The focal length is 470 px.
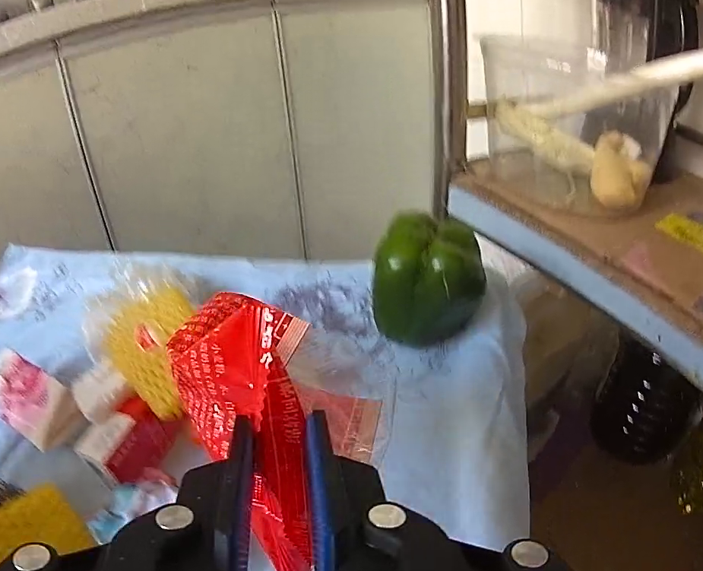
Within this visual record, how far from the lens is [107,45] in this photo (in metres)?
0.623

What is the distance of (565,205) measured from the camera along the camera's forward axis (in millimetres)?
432

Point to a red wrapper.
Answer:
(235,361)

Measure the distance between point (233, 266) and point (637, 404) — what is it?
0.601 m

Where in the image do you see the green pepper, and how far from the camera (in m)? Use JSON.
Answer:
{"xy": [429, 277], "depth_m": 0.290}

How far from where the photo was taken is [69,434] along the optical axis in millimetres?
263

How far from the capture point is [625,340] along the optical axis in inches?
24.08

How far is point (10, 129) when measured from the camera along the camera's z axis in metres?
0.592

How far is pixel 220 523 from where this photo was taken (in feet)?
0.232

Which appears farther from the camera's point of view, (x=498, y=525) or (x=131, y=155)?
(x=131, y=155)

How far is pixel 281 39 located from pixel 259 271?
0.593 m

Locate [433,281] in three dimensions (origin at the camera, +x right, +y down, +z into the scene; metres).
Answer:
(0.051, -0.003, 0.289)

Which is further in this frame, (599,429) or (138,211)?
(138,211)

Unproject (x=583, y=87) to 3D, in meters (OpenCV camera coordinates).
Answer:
(0.269, -0.221, 0.450)

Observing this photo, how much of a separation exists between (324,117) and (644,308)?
74.2cm

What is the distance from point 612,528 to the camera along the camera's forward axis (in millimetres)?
546

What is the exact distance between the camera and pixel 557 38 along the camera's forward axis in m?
0.700

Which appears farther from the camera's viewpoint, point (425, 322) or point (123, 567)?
point (425, 322)

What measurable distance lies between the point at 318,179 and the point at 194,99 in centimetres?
31.7
